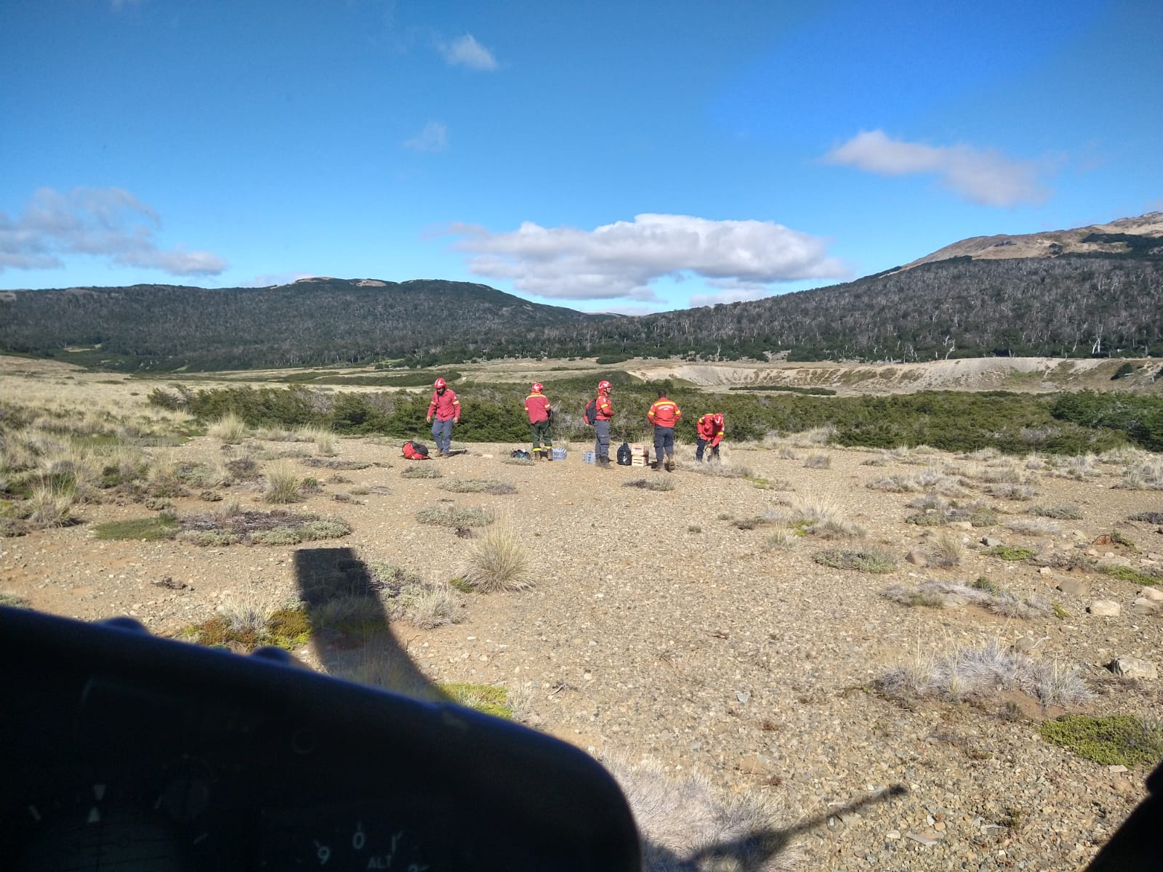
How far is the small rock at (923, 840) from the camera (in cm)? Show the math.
Edges: (905, 836), (939, 841)
True size: about 16.8 cm
Apparent size = sqrt((939 - 905)^2 + (841 - 836)^2) = 34 px
Focal length: about 710 px
Depth = focal length * true size / apparent size = 710 * 16.8 / 34 = 350.8 cm
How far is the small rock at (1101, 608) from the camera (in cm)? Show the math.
Edges: (1087, 608), (1121, 609)
True size: about 33.9 cm
Apparent size = sqrt((1121 - 1087)^2 + (609 - 608)^2) = 34 px
Depth = focal length * true size / apparent size = 710 * 33.9 / 34 = 707.9 cm
